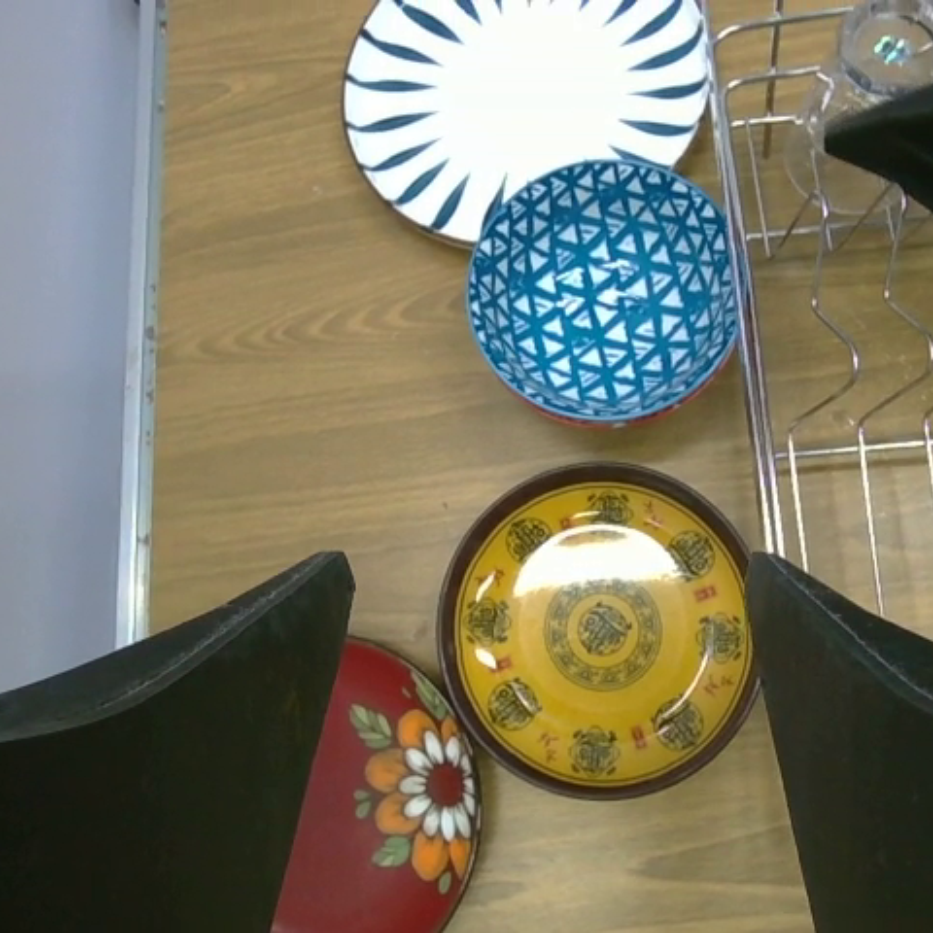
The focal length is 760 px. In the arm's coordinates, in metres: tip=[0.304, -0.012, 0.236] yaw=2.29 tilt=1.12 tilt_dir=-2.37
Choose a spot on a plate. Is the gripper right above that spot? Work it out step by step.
Plate: at (597, 656)
Spot straight below the gripper: (615, 624)
Gap right in the picture ≈ -0.009 m
Gap up in the picture ≈ -0.015 m
Picture right, in the arm's axes = (cos(yaw), sin(yaw)) = (cos(2.29), sin(2.29)) = (-0.659, 0.752)
Picture up, in the arm's axes = (-sin(yaw), cos(yaw)) = (-0.752, -0.659)
Move = gap right × picture right + gap up × picture up = -0.009 × (-0.659, 0.752) + (-0.015) × (-0.752, -0.659) = (0.017, 0.003) m
Goal = tip + move = (0.304, -0.012) + (0.017, 0.003) = (0.321, -0.009) m
Length of the move = √(0.017² + 0.003²) = 0.017 m
Lined up (within 0.02 m)? 0.017 < 0.02, so yes
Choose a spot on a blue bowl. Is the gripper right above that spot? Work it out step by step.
Blue bowl: at (601, 300)
Spot straight below the gripper: (615, 624)
Gap right in the picture ≈ -0.003 m
Gap up in the picture ≈ 0.153 m
Picture right, in the arm's axes = (cos(yaw), sin(yaw)) = (cos(2.29), sin(2.29)) = (-0.659, 0.752)
Picture up, in the arm's axes = (-sin(yaw), cos(yaw)) = (-0.752, -0.659)
Move = gap right × picture right + gap up × picture up = -0.003 × (-0.659, 0.752) + 0.153 × (-0.752, -0.659) = (-0.113, -0.103) m
Goal = tip + move = (0.304, -0.012) + (-0.113, -0.103) = (0.191, -0.115) m
Length of the move = √((-0.113)² + (-0.103)²) = 0.153 m
Lined up (within 0.02 m)? 0.153 ≥ 0.02, so no
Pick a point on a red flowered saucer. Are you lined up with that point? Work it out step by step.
Red flowered saucer: at (385, 846)
Spot straight below the gripper: (615, 624)
Gap right in the picture ≈ -0.107 m
Gap up in the picture ≈ -0.100 m
Picture right, in the arm's axes = (cos(yaw), sin(yaw)) = (cos(2.29), sin(2.29)) = (-0.659, 0.752)
Picture up, in the arm's axes = (-sin(yaw), cos(yaw)) = (-0.752, -0.659)
Move = gap right × picture right + gap up × picture up = -0.107 × (-0.659, 0.752) + (-0.100) × (-0.752, -0.659) = (0.146, -0.015) m
Goal = tip + move = (0.304, -0.012) + (0.146, -0.015) = (0.450, -0.027) m
Length of the move = √(0.146² + (-0.015)²) = 0.147 m
Lined up (within 0.02 m)? 0.147 ≥ 0.02, so no
